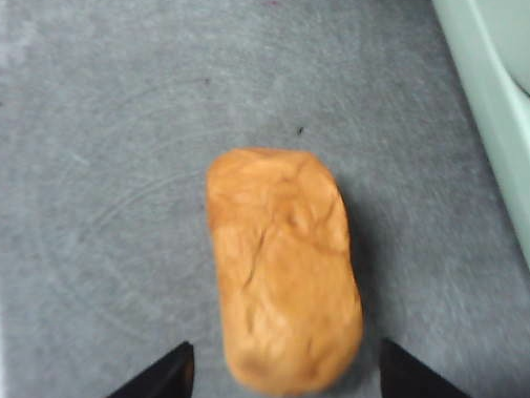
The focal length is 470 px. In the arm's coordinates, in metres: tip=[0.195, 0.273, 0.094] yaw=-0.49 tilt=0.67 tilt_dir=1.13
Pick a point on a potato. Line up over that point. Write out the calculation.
Potato: at (283, 268)
Spot straight below the gripper: (290, 361)
Gap right in the image ≈ -0.003 m
Gap up in the image ≈ 0.029 m
Image right, in the arm's axes = (cos(yaw), sin(yaw)) = (cos(-0.49), sin(-0.49)) = (0.882, -0.471)
Image up, in the arm's axes = (-sin(yaw), cos(yaw)) = (0.471, 0.882)
Move = gap right × image right + gap up × image up = -0.003 × (0.882, -0.471) + 0.029 × (0.471, 0.882) = (0.011, 0.027) m
Target = tip + move = (0.195, 0.273) + (0.011, 0.027) = (0.206, 0.300) m
Distance to move = √(0.011² + 0.027²) = 0.029 m
Lined up to begin with (within 0.02 m)? 0.029 ≥ 0.02, so no
